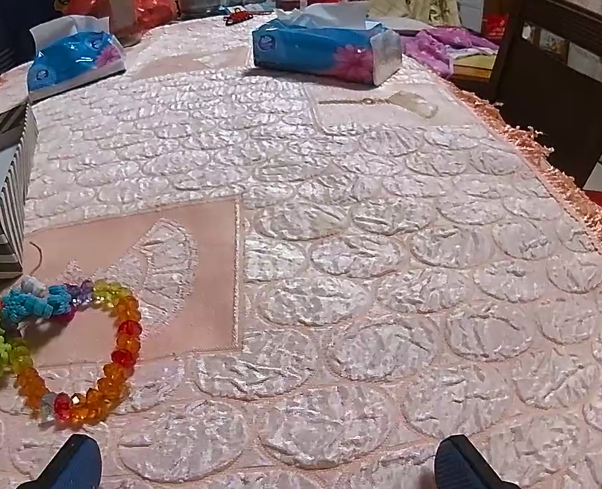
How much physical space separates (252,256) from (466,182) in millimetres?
143

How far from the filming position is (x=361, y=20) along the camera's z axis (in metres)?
0.348

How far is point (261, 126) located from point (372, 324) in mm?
192

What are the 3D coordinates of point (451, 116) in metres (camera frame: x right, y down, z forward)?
(0.127, -0.113, 0.319)

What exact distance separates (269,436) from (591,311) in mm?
160

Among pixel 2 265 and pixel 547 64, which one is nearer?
pixel 2 265

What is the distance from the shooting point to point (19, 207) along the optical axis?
200 mm

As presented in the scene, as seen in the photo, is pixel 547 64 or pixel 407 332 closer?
pixel 407 332

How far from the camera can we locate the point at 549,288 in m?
0.169

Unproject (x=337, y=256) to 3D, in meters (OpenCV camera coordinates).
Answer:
(0.016, 0.005, 0.181)

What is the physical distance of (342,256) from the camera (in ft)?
0.594

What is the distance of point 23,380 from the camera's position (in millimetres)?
123

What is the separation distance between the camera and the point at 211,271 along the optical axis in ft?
0.567

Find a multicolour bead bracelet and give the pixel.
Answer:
(62, 345)

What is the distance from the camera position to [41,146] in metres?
0.301

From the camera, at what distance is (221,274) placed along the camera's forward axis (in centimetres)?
17.2

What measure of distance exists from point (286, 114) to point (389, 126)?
3.12 inches

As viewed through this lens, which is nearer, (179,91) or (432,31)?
(179,91)
